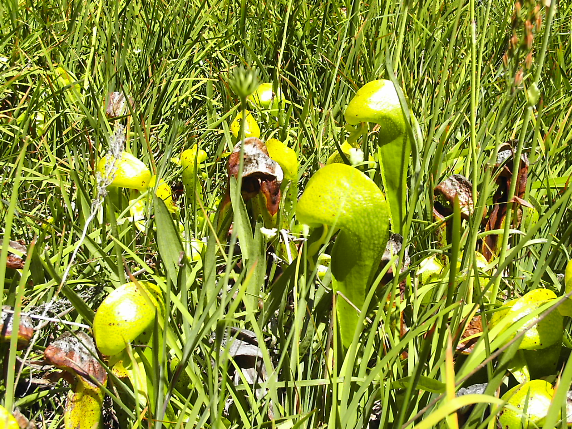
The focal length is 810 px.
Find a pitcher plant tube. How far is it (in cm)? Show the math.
Pixel: (354, 234)
Opposite edges: (339, 163), (351, 342)
Apparent size = √((351 − 339)² + (342 − 163)²) = 179 px
Physical size ≈ 13.5 cm
Distance = focal length × physical size / apparent size = 810 × 13.5 / 179 = 61.1 cm
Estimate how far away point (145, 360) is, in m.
0.576
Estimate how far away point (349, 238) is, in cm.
62.1
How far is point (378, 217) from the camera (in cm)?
61.1
